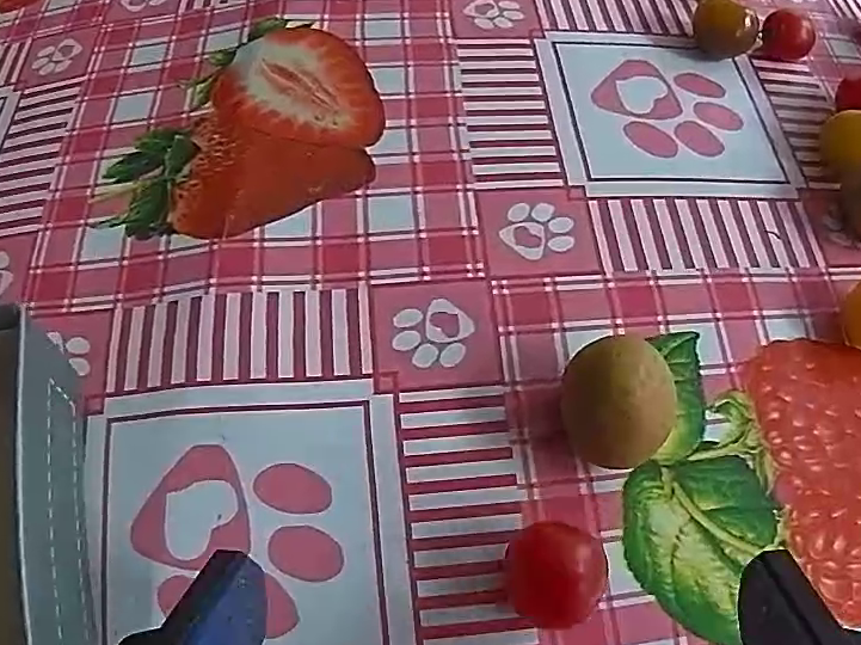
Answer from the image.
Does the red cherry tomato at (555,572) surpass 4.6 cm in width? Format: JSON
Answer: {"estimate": false}
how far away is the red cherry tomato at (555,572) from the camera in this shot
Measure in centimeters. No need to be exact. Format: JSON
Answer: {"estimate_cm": 14}
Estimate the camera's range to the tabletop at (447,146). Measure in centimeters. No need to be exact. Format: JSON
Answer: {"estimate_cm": 20}
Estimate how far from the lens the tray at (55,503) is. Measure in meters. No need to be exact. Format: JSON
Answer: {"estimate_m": 0.13}
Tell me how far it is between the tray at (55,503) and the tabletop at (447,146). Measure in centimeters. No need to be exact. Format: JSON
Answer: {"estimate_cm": 14}
